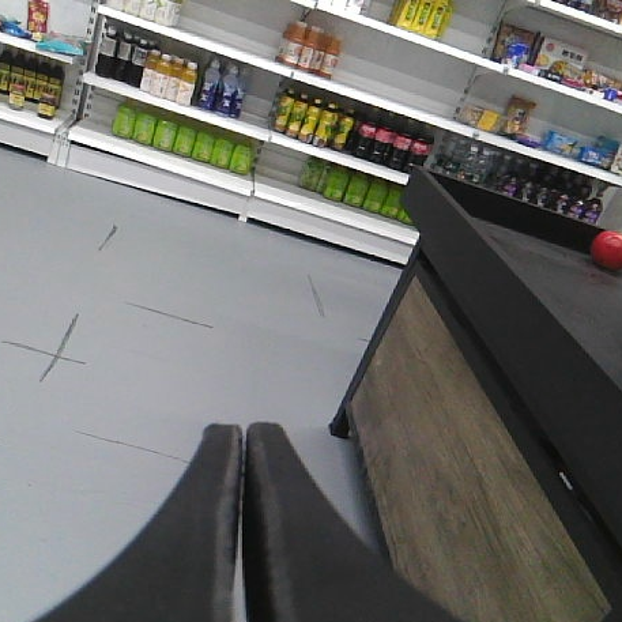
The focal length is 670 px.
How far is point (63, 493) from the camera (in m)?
1.402
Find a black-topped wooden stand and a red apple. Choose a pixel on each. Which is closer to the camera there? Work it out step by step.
Black-topped wooden stand: at (511, 408), depth ~ 97.2 cm
Red apple: at (614, 251), depth ~ 125.1 cm
Comparison: 97.2 < 125.1
Answer: black-topped wooden stand
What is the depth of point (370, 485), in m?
1.555
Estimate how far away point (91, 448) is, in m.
1.548
